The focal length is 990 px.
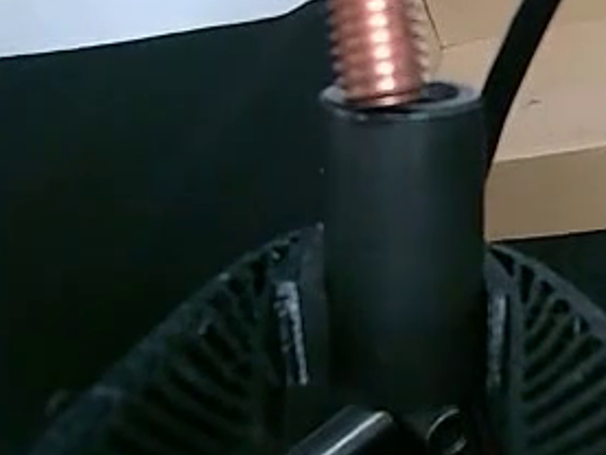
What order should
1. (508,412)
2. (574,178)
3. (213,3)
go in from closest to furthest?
(508,412)
(574,178)
(213,3)

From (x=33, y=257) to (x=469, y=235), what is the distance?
1.373 feet

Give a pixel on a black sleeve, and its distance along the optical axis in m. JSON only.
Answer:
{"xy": [403, 193], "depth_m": 0.111}

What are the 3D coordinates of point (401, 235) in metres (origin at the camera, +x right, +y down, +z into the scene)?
(0.011, 0.001, 0.113)

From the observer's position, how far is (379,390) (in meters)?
0.121

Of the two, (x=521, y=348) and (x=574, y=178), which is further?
(x=574, y=178)

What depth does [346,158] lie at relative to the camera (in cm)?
11.2

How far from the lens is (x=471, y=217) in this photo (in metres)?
0.116

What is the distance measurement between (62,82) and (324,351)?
58.1 centimetres

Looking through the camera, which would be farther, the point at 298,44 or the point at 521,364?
the point at 298,44

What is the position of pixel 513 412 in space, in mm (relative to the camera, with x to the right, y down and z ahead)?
(21, 18, 99)

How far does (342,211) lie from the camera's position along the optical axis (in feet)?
0.380

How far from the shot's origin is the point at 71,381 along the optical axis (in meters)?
0.418

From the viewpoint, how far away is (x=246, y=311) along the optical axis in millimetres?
114

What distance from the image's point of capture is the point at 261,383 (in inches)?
4.15

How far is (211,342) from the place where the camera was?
0.355ft

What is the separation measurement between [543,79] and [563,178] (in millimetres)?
110

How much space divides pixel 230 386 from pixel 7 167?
526mm
